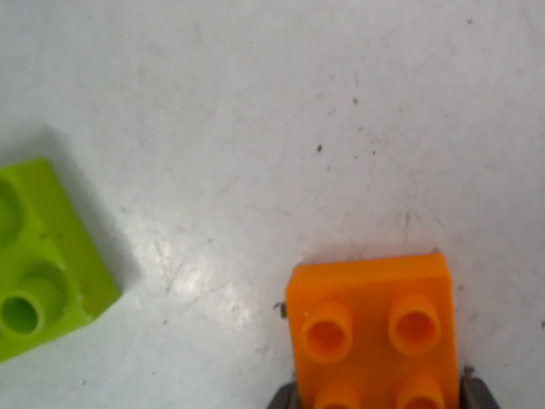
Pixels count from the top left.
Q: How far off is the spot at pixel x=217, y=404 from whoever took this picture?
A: 4.2 in
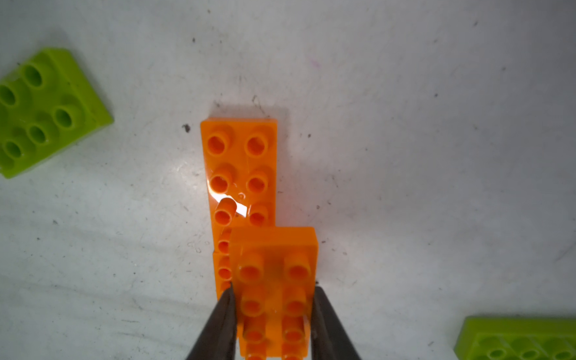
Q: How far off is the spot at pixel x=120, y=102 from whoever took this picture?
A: 3.7 in
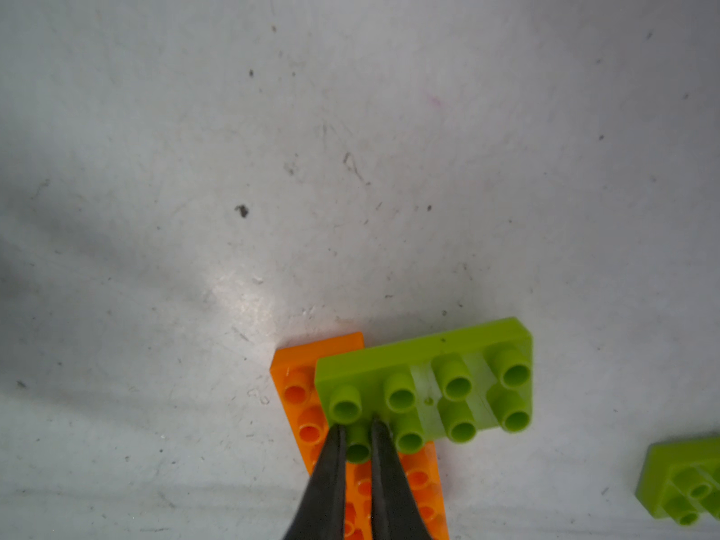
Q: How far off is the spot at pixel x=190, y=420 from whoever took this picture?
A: 4.5 in
